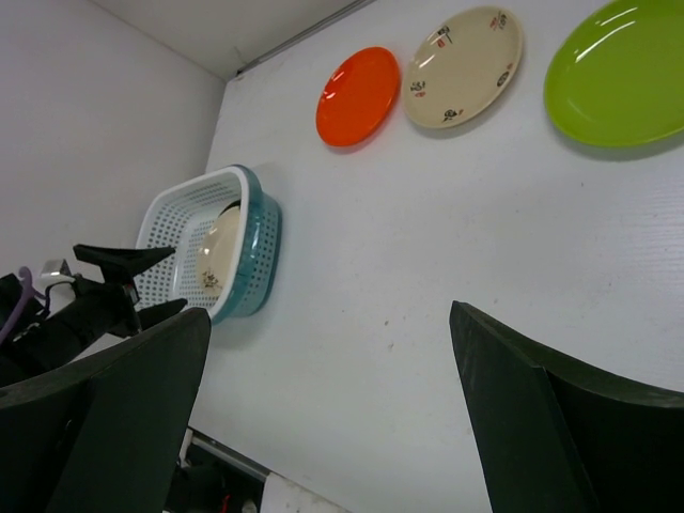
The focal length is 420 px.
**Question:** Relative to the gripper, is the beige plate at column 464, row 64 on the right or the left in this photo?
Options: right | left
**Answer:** right

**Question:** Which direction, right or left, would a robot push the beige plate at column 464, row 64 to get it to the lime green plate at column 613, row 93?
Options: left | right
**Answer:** right

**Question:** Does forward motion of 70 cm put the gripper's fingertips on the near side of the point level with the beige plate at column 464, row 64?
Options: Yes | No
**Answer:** No

